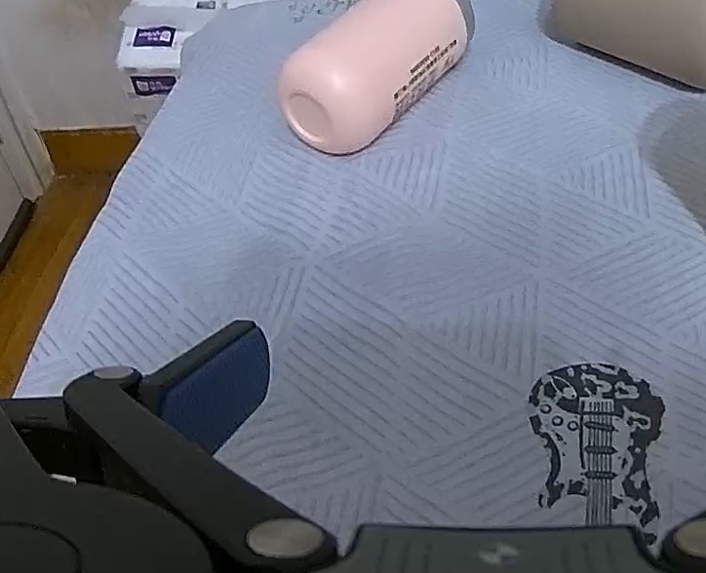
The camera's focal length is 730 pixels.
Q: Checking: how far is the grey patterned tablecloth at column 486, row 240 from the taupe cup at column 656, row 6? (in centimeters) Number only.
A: 15.9
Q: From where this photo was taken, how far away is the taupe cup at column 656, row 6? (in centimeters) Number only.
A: 33.5
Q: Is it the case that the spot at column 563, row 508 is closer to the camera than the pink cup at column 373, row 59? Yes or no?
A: yes
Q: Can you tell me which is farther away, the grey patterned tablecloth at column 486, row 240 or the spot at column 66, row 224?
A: spot at column 66, row 224
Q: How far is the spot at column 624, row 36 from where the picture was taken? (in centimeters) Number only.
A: 36.0
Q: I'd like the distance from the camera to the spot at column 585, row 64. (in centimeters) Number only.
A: 39.6
